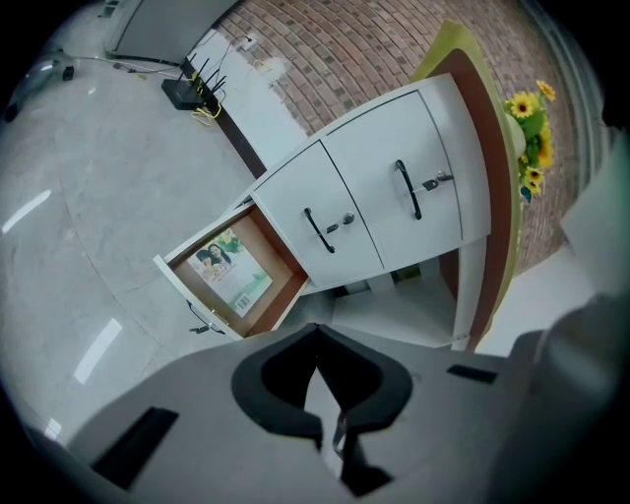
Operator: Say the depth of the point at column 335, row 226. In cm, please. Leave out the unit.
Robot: 27.9
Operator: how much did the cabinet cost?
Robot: can't tell from the photo
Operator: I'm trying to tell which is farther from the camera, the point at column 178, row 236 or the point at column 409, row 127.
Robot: point at column 178, row 236
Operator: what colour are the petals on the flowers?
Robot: the petals are yellow.
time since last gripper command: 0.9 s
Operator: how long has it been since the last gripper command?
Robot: it's been 0.9 s since the last gripper command.
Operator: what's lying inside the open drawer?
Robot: a book or magazine
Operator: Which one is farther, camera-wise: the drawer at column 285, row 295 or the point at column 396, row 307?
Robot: point at column 396, row 307
